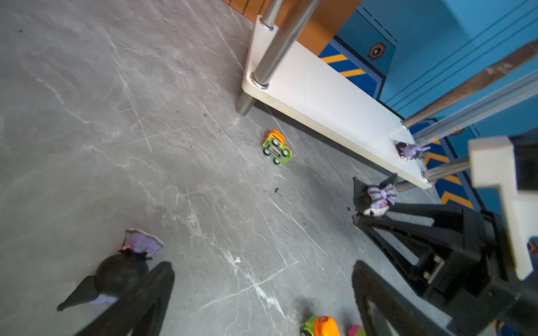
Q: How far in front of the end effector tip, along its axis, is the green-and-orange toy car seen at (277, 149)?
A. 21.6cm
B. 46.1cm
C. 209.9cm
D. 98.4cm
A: A.
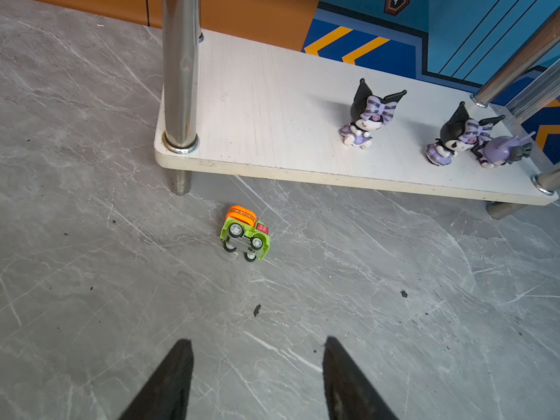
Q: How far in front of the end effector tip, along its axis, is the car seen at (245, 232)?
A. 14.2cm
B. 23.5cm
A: A.
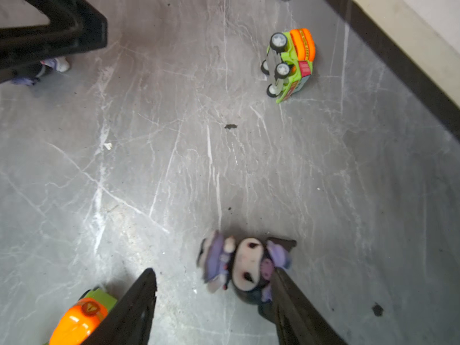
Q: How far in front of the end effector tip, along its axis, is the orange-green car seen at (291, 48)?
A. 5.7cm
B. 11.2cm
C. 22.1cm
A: B.
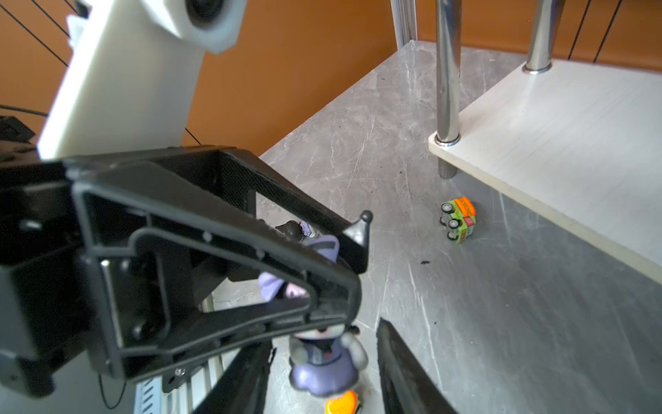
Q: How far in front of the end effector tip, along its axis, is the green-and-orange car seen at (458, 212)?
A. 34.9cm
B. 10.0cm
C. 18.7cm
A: C.
